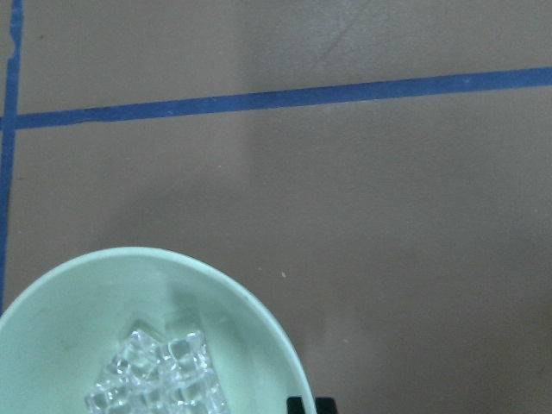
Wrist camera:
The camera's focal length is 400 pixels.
What's the range from the camera to the point at <32, 298>? Answer in centimeters.
17.7

Find the distance between the point at <41, 109> and the camera. Answer in centimeters.
26.0

Depth to the point at <132, 282>, please. Answer in centimeters.
19.0

